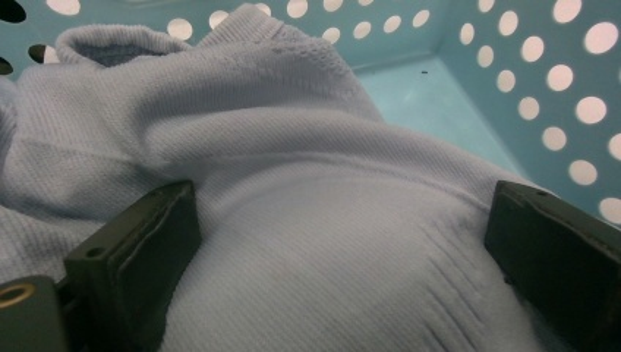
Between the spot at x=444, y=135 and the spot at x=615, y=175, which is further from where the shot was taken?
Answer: spot at x=444, y=135
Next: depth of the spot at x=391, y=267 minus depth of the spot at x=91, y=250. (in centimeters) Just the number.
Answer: 2
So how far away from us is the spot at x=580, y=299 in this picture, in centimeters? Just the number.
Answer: 7
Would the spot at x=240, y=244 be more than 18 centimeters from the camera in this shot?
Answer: no
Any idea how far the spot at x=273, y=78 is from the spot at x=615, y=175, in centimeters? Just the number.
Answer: 11
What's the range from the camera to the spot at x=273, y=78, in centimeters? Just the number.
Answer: 9
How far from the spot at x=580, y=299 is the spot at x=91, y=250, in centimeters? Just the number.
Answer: 10
